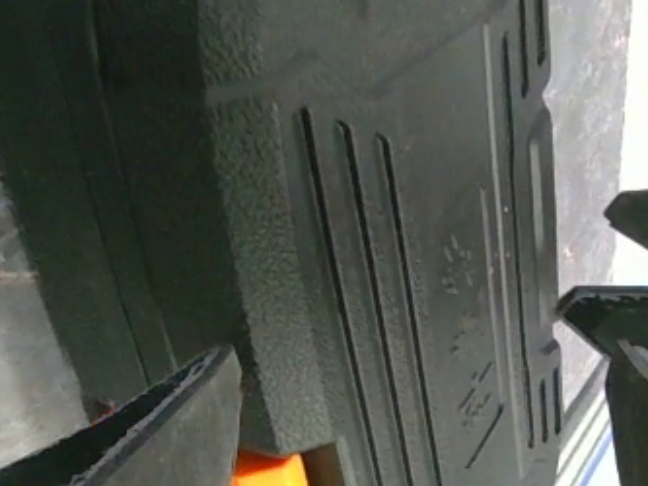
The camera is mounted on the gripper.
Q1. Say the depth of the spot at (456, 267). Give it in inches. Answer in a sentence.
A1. The depth of the spot at (456, 267) is 8.3 inches.

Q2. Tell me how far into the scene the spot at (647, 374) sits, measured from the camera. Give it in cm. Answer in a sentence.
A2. From where the picture was taken, the spot at (647, 374) is about 12.0 centimeters away.

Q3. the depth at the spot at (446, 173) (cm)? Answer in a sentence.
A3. The spot at (446, 173) sits 19.9 centimeters from the camera.

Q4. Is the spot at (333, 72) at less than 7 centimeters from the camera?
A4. no

